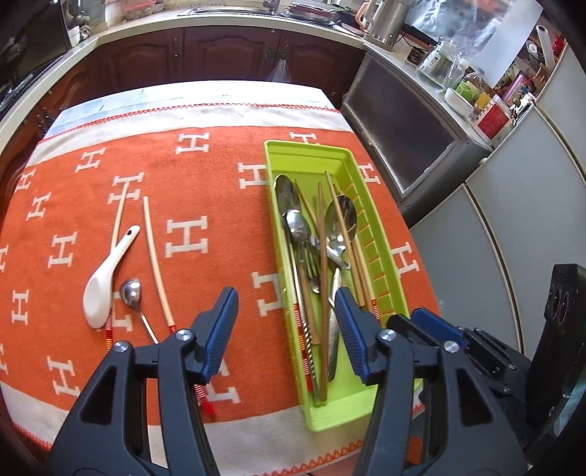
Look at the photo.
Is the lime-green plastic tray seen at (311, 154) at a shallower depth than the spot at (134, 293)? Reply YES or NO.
NO.
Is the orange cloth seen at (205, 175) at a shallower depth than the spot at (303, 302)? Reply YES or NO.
NO.
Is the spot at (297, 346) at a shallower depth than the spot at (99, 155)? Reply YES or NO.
YES.
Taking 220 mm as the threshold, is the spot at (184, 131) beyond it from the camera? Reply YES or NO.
YES.
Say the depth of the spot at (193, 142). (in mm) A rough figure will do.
286 mm.
